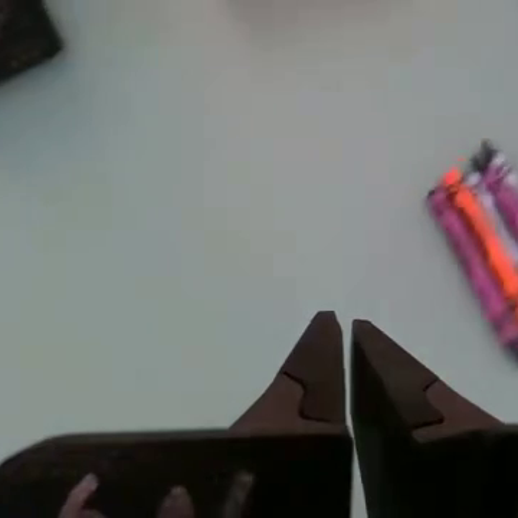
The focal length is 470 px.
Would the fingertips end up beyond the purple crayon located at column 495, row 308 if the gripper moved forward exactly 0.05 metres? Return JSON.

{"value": false}

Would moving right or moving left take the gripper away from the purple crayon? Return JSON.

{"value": "left"}

